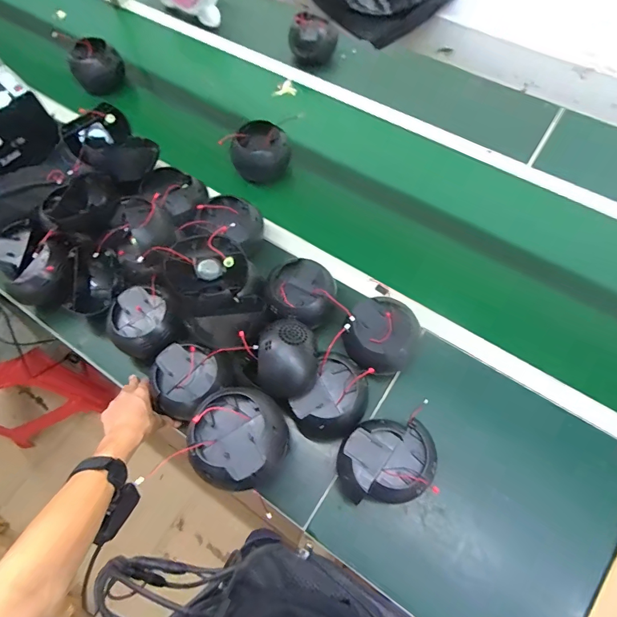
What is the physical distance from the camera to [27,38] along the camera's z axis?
1.157m

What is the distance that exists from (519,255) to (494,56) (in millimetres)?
910

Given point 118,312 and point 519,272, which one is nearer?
point 118,312

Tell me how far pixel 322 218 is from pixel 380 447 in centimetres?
85.7

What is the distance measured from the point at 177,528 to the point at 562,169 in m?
1.525

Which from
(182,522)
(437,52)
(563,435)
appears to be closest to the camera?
(437,52)

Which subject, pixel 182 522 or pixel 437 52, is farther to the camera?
pixel 182 522

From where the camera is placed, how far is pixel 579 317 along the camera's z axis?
3.405 ft

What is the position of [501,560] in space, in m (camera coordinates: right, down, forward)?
(0.286, 0.374, 0.592)

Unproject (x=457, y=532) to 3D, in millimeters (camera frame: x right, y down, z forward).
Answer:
(227, 341, 609)

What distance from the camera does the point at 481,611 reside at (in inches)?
22.41

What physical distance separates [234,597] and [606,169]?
4.015 feet

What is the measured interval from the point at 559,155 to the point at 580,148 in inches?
1.86

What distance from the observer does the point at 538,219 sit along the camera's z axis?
1.124 meters

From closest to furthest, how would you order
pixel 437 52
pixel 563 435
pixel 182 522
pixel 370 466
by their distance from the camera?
pixel 437 52 → pixel 370 466 → pixel 563 435 → pixel 182 522

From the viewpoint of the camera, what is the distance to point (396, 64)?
1.089m

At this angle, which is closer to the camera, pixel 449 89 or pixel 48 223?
pixel 48 223

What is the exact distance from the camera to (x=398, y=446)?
58.7cm

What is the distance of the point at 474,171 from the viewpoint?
46.69 inches

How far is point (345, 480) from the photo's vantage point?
576mm

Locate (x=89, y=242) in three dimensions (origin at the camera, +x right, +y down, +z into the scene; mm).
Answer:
(-419, -127, 764)

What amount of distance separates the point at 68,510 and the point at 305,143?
3.241 feet

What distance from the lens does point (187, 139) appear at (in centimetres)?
121.1
